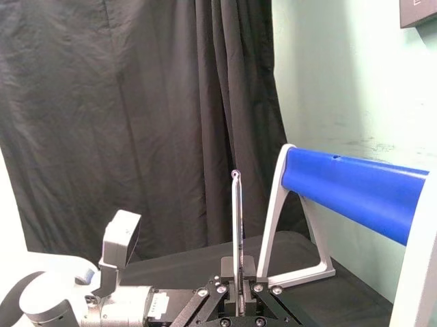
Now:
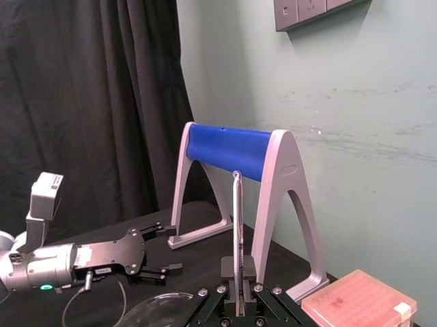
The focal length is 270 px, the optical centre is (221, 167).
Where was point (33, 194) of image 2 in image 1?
[104, 240]
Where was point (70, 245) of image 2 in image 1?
[147, 288]
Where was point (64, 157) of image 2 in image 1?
[156, 171]
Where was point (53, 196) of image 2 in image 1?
[126, 244]
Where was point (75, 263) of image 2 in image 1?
[149, 313]
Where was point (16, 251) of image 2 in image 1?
[91, 293]
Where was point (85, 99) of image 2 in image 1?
[177, 116]
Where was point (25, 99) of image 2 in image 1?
[128, 117]
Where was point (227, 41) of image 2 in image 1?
[328, 48]
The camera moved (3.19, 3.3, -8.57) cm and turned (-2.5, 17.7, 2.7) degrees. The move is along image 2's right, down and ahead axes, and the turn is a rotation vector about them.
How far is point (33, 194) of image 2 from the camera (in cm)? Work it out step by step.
Match in image 1: (104, 240)
Lens distortion: small
With the camera's turn undone = (104, 240) rotated by (2.5, -17.7, -2.7) degrees = (-8, 250)
Parallax in y = 250 - 194 = 56 px
Pixels from centre = 250 - 167 = 83 px
Depth = (focal length × move down - pixels from centre × move ahead) / parallax = (270 × 3.3 - 83 × (-8.57)) / 56 = (891 - (-711.31)) / 56 = 1602.31 / 56 = 28.6 cm
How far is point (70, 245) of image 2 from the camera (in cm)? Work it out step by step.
Match in image 1: (147, 288)
Lens distortion: small
With the camera's turn undone = (147, 288) rotated by (2.5, -17.7, -2.7) degrees = (55, 296)
Parallax in y = 296 - 245 = 51 px
Pixels from centre = 296 - 167 = 129 px
Depth = (focal length × move down - pixels from centre × move ahead) / parallax = (270 × 3.3 - 129 × (-8.57)) / 51 = (891 - (-1105.53)) / 51 = 1996.53 / 51 = 39.1 cm
